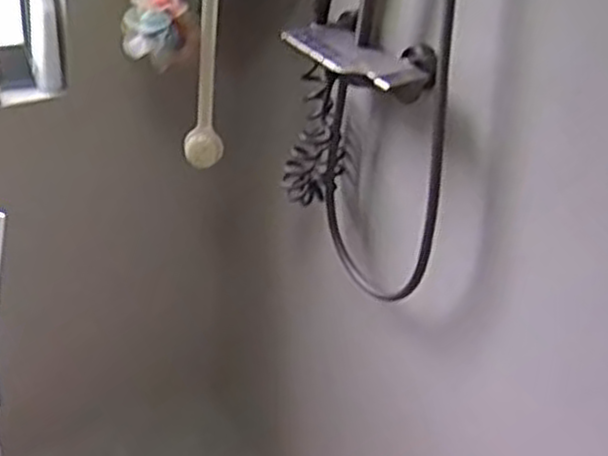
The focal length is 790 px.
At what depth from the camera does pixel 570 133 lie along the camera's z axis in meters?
1.020

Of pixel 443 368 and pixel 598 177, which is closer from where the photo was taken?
pixel 598 177

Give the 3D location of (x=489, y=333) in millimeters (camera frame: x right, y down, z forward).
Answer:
(271, 159, 1245)

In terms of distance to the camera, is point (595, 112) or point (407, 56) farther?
point (407, 56)

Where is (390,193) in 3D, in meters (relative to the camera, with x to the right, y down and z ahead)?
(0.134, -0.055, 1.319)

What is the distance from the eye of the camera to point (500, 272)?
46.42 inches

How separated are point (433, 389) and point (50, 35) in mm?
914

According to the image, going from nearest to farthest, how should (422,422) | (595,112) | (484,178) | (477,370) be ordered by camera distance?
(595,112), (484,178), (477,370), (422,422)

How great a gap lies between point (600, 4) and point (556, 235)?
292 mm

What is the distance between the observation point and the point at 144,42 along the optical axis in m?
1.293

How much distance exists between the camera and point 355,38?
1.186 meters

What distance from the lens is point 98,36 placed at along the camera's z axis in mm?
1357

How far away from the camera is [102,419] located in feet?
5.606

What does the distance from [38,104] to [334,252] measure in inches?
23.68

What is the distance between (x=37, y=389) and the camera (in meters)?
1.637

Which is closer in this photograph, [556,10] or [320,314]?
[556,10]

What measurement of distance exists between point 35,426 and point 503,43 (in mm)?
1230

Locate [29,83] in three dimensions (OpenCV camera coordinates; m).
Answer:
(-0.510, -0.272, 1.416)

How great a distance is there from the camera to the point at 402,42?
1195mm

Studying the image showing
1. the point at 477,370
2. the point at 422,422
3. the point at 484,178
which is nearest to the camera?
the point at 484,178

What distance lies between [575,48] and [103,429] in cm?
123.9

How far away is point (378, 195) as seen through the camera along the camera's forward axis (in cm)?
134.1

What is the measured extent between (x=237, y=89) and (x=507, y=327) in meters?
0.689
